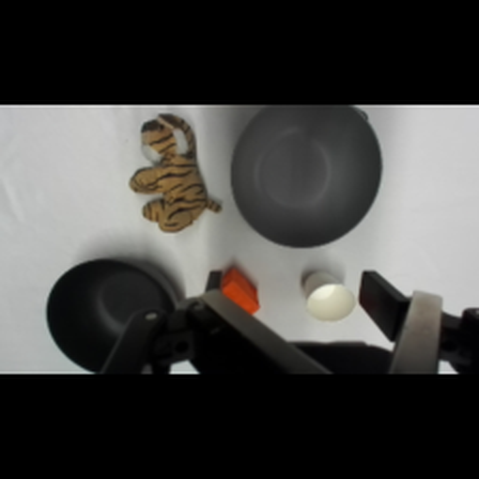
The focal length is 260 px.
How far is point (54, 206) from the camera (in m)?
0.37
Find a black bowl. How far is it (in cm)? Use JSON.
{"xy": [105, 313], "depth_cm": 40.2}
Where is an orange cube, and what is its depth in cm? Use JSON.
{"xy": [238, 289], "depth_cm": 34.8}
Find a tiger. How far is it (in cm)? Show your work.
Position in the image: (172, 180)
Endpoints: (148, 123), (186, 225)
Apparent span = sqrt((186 - 148)**2 + (225 - 123)**2) = 109 px
Real span ~ 12.5 cm
Distance = focal length * real span / apparent span = 260 * 12.5 / 109 = 29.8 cm
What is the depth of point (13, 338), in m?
0.42
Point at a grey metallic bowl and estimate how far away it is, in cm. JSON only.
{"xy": [306, 174], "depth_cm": 35.7}
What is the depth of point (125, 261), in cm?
33.8
